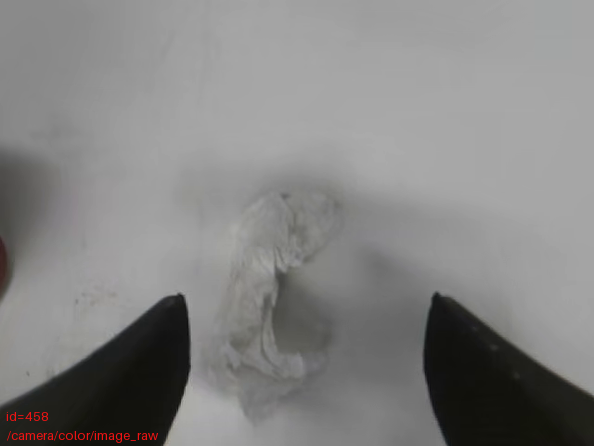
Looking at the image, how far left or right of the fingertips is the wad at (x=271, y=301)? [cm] Left by 1.6 centimetres
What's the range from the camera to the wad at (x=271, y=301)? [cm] Around 22.7 centimetres
